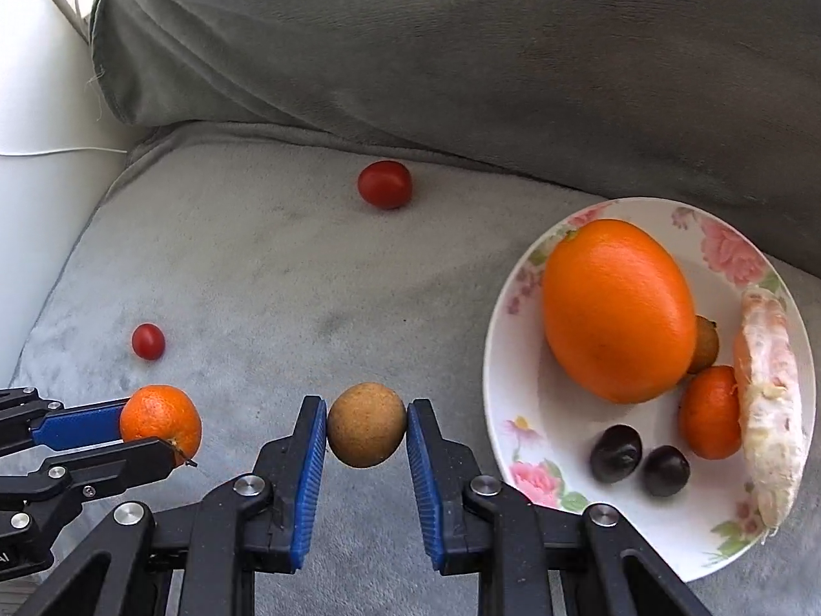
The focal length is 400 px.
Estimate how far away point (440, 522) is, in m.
0.071
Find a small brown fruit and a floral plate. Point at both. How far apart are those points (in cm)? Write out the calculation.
Small brown fruit: pixel (365, 425), depth ≈ 11.1 cm
Floral plate: pixel (518, 418), depth ≈ 14.7 cm
Offset in the image plane ≈ 6.2 cm
Depth offset = 14.7 − 11.1 = 3.6 cm
Straight-line distance = √(offset in the image plane² + depth offset²) = √(6.2² + 3.6²) = 7.2 cm
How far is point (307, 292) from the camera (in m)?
0.234
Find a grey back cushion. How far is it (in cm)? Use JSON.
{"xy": [488, 31], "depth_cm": 13.5}
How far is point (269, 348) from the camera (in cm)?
22.6
